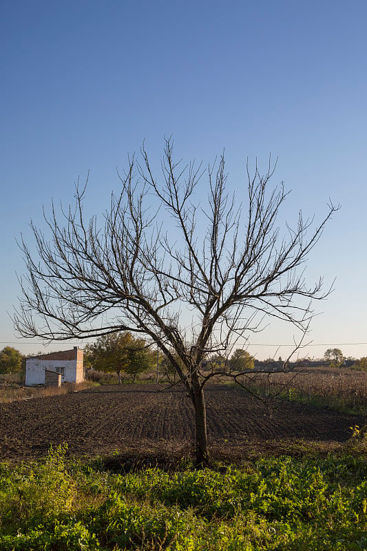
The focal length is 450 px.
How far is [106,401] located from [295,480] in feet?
77.0

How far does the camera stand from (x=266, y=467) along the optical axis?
27.1ft

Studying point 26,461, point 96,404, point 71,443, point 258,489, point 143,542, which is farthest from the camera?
point 96,404

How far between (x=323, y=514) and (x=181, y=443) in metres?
7.12

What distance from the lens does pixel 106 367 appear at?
2190 inches

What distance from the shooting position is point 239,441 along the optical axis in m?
12.9

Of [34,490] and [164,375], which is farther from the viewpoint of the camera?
[164,375]

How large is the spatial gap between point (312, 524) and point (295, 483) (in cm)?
144

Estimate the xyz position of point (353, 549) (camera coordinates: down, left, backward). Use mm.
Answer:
(2804, -1738, -4578)

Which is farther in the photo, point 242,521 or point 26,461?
point 26,461

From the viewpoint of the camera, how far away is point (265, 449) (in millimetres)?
11031

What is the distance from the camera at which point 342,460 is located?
30.8 ft

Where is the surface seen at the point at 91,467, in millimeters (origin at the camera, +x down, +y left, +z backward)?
(3779, 1818, -8828)

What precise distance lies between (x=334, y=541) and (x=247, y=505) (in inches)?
58.2

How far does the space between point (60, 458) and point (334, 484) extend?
15.3 ft

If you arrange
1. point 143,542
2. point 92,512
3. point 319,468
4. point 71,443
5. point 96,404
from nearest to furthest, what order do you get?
point 143,542 < point 92,512 < point 319,468 < point 71,443 < point 96,404

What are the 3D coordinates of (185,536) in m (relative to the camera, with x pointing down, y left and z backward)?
(2.75, -0.02, -4.73)

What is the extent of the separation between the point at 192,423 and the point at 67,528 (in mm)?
13013

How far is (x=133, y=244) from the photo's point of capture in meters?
8.38

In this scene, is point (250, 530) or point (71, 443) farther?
point (71, 443)

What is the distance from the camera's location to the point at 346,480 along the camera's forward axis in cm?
799

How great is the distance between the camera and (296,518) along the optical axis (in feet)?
19.1

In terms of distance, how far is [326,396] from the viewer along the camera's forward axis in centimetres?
2539
